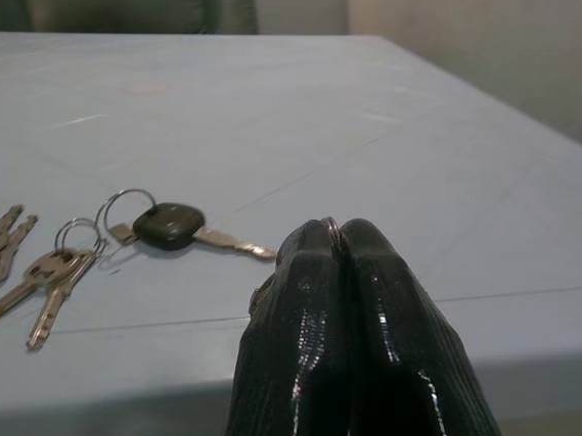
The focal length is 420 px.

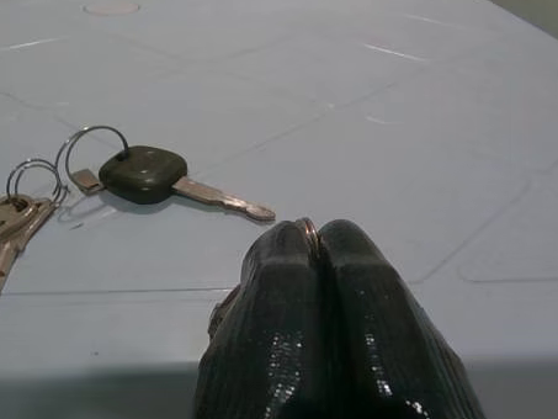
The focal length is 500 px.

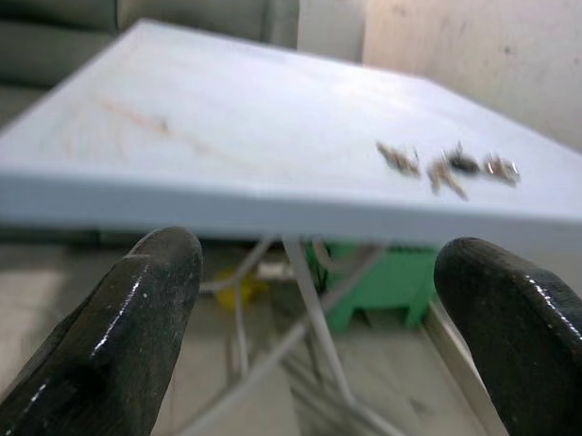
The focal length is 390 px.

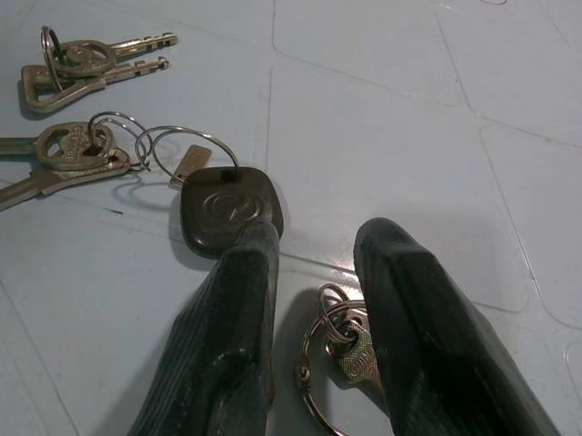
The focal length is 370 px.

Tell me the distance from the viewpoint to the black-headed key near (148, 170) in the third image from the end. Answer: Roughly 21 cm.
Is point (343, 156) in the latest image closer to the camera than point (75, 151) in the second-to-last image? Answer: Yes.
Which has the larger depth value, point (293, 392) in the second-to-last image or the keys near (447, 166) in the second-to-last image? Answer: Point (293, 392) in the second-to-last image.
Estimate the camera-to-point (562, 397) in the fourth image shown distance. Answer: Roughly 12 cm.
